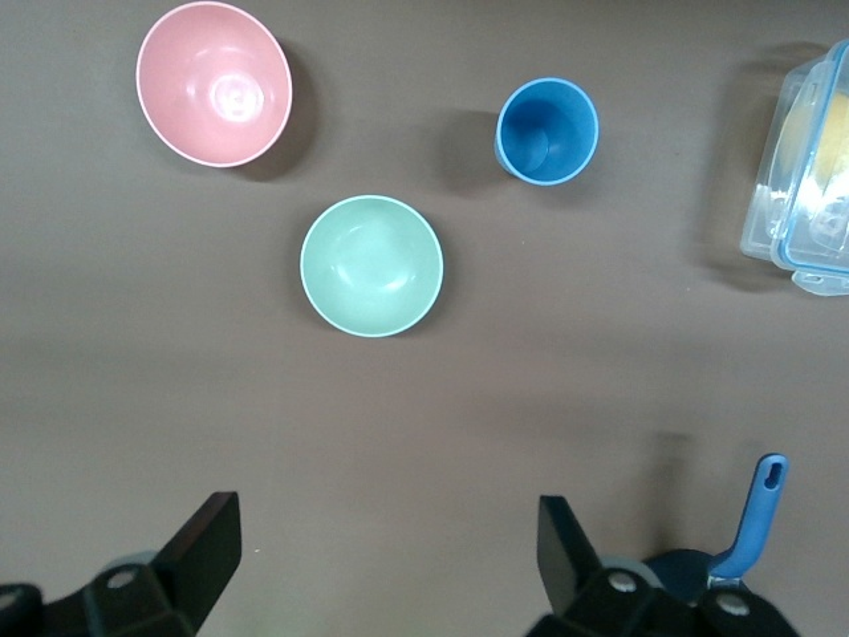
Question: To bring the green bowl at (369, 255) to the pink bowl at (214, 78), should the robot move it toward the left or the right side of the image?
[a] left
[b] right
Answer: [a] left

Question: If the pink bowl at (214, 78) were picked up and set down at the blue cup, which way would it have moved across the image: left or right?
[a] left
[b] right
Answer: [b] right

Question: Would a 20 centimeters gap between the fingers be too small for the green bowl at (369, 255)?
[a] Yes
[b] No
Answer: [b] No

Question: Using the pink bowl at (214, 78) as the origin, is the green bowl at (369, 255) up or down along the image's vertical axis?
[a] up
[b] down
Answer: [b] down

Question: Looking from the blue cup in the image, is the green bowl at (369, 255) up or down?
[a] down
[b] up
Answer: [a] down

